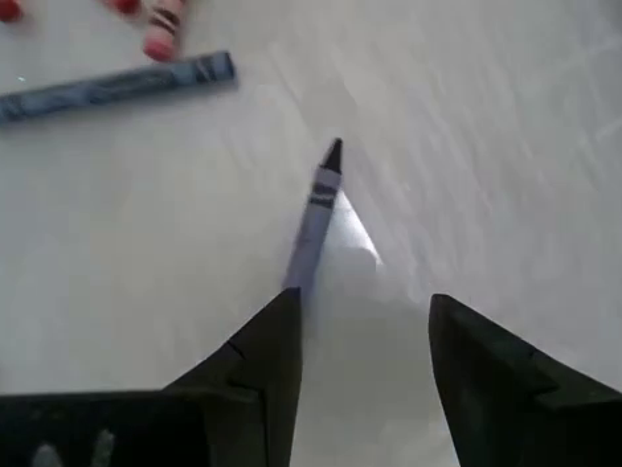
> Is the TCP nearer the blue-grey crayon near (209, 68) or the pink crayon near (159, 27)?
The blue-grey crayon.
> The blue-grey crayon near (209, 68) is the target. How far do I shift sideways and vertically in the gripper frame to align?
Left: 0.051 m, up: 0.059 m.
